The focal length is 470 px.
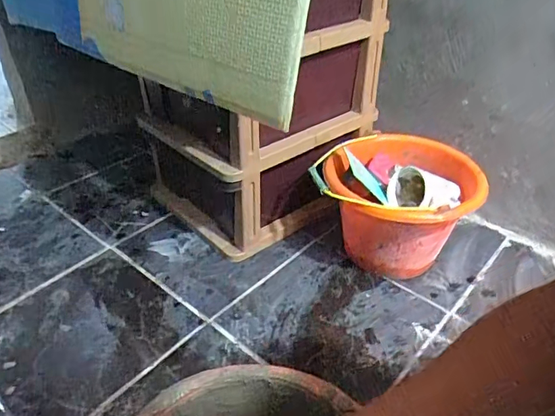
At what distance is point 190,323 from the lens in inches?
31.50

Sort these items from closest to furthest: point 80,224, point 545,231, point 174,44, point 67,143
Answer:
1. point 174,44
2. point 545,231
3. point 80,224
4. point 67,143

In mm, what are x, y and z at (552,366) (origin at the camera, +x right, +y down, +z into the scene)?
(235, 136, 400)

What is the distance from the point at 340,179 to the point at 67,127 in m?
0.789

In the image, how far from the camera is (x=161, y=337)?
778 mm

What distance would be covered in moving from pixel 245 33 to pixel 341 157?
0.426 meters

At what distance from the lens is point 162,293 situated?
33.76 inches

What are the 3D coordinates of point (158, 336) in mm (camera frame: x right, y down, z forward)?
(-198, 215, 778)

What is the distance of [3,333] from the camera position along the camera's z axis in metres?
0.785

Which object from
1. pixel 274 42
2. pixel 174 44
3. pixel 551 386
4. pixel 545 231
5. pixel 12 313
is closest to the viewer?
pixel 551 386

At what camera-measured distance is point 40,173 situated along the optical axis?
120.0 cm

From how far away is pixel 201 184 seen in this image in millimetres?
1070

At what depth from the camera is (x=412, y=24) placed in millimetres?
975

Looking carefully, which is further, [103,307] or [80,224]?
[80,224]

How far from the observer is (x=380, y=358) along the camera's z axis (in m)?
0.752

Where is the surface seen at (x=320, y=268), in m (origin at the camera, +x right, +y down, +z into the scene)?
(0.085, 0.119, 0.919)

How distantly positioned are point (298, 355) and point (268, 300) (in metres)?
0.129

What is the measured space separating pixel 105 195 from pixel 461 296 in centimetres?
82.0

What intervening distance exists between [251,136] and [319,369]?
395 millimetres

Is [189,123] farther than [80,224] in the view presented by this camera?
No

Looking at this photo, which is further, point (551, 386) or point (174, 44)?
point (174, 44)

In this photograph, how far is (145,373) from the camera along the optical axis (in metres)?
0.726

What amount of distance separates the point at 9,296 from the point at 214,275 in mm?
373
